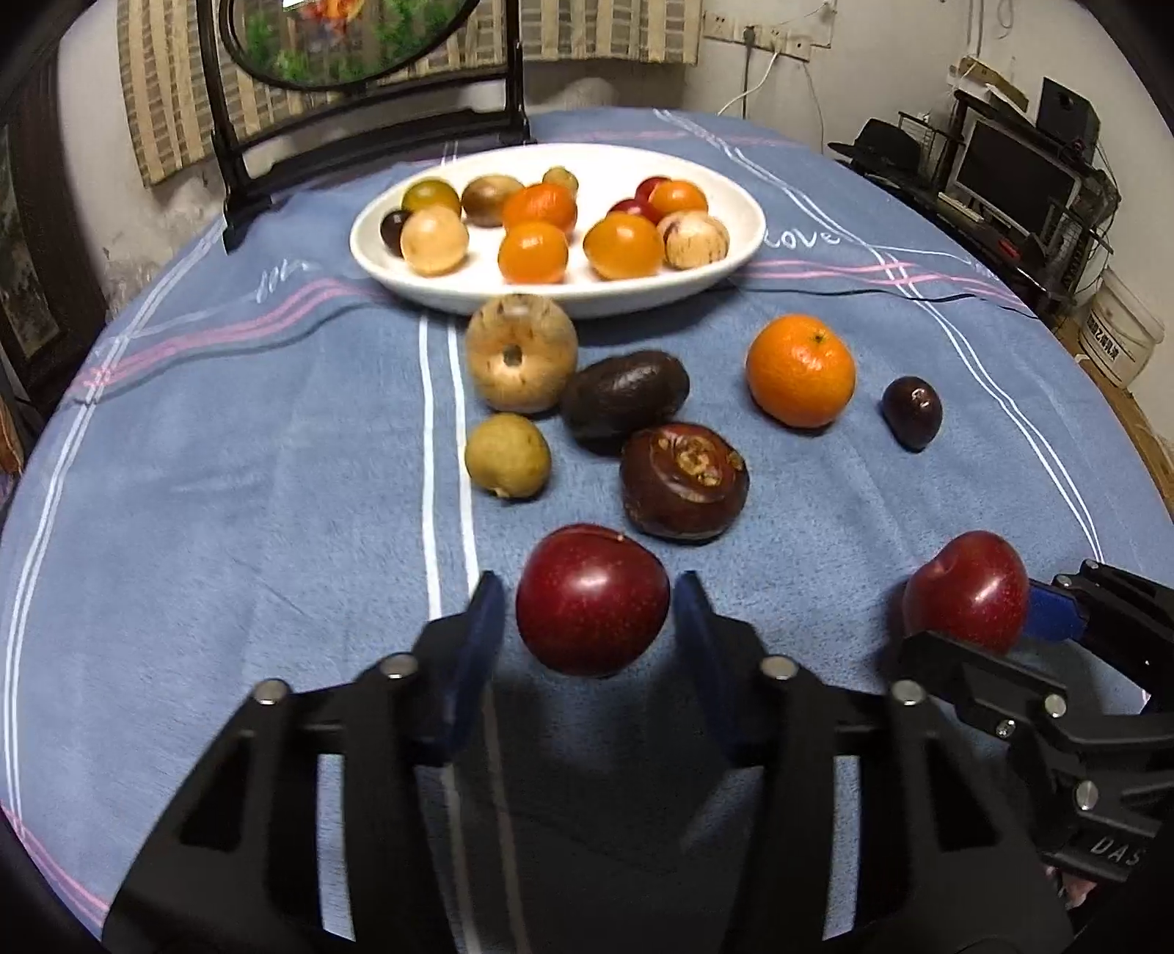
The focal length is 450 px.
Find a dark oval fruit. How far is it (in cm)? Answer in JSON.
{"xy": [624, 400], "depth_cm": 14.0}
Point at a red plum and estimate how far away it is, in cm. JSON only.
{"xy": [591, 599], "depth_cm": 9.6}
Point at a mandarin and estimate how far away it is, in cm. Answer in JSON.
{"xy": [799, 370], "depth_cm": 14.9}
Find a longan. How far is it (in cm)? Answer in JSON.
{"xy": [507, 456], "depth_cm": 13.8}
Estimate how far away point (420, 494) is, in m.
0.150
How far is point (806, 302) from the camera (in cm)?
22.3
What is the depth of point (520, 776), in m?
0.097
